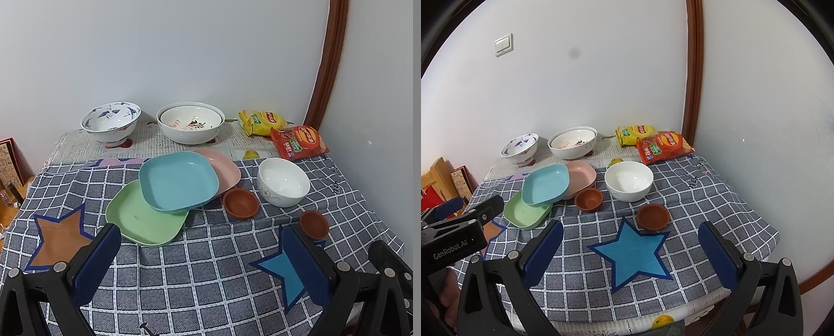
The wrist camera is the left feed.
Input: From where this photo was taken, how far away is the blue plate seen at (178, 180)?
Options: 23.8 centimeters | 14.7 centimeters | 38.4 centimeters
Output: 38.4 centimeters
Input: What's the 3D distance the blue plate seen at (178, 180) to the green plate seen at (143, 219)?
Options: 18.7 centimeters | 10.4 centimeters
Output: 10.4 centimeters
Input: Say the depth of the pink plate seen at (224, 165).
Options: 46.3 centimeters | 27.0 centimeters | 136.0 centimeters | 79.3 centimeters
Output: 46.3 centimeters
Input: how far away is the pink plate seen at (224, 165) from the blue-patterned bowl seen at (110, 121)
Options: 81.4 centimeters | 39.0 centimeters
Output: 39.0 centimeters
Input: The white bowl seen at (282, 182) and the table seen at (205, 297): which of them is farther from the lens?
Options: the white bowl | the table
Output: the white bowl
